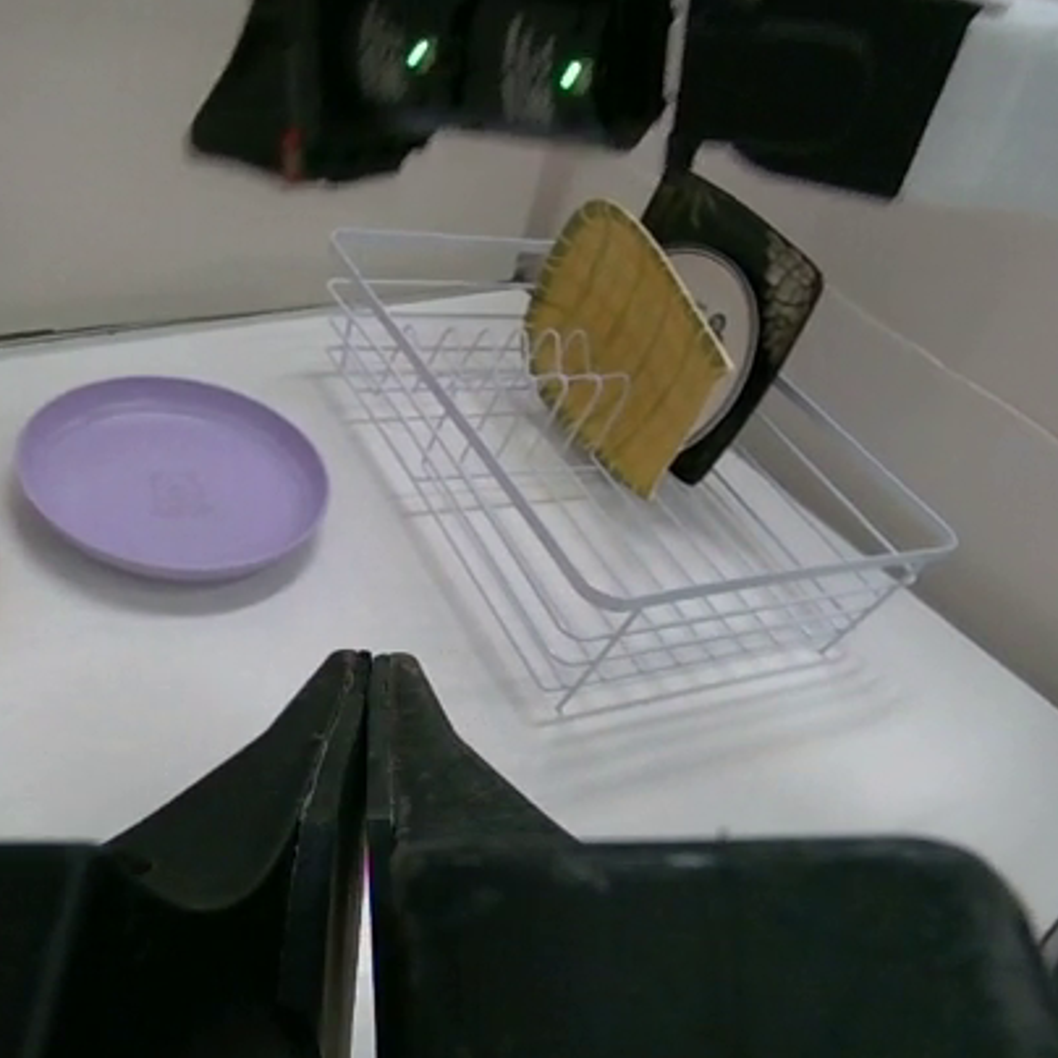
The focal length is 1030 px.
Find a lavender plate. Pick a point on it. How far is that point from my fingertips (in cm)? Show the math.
Where the fingertips would meet: pixel (367, 669), depth: about 14.9 cm
Lavender plate: pixel (176, 477), depth: about 67.5 cm
Ahead = object depth - fingertip depth = 67.5 - 14.9 = 52.6 cm
Right of the fingertips: about -14.6 cm
Down from the fingertips: about -6.8 cm
Total distance = sqrt(ahead^2 + right^2 + down^2) = sqrt(52.6^2 + (-14.6)^2 + (-6.8)^2) = 55.0 cm
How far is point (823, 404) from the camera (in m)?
0.897
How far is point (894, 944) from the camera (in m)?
0.032
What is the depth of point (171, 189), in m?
0.785
